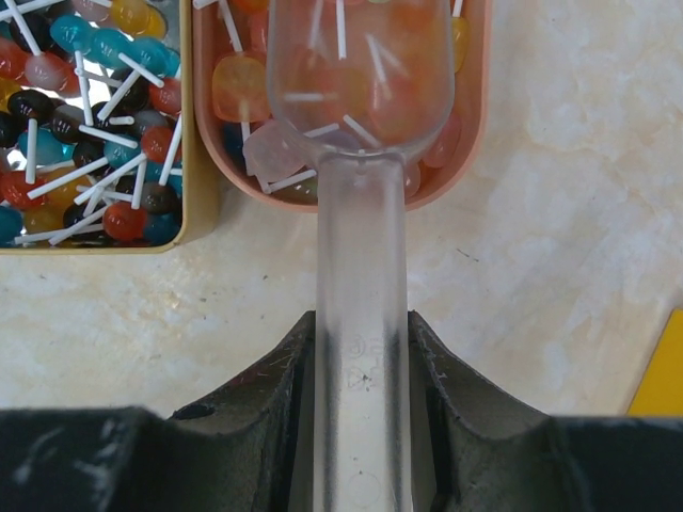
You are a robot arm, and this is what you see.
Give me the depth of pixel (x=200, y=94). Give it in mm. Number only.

156

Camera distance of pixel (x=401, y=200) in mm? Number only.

141

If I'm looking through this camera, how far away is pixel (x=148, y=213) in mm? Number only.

183

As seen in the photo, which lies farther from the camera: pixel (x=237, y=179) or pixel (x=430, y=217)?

pixel (x=430, y=217)

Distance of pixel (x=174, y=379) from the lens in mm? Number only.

212

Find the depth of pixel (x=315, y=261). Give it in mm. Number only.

210

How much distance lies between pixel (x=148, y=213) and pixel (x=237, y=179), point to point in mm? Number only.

45

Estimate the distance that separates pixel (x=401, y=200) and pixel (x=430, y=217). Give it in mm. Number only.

73

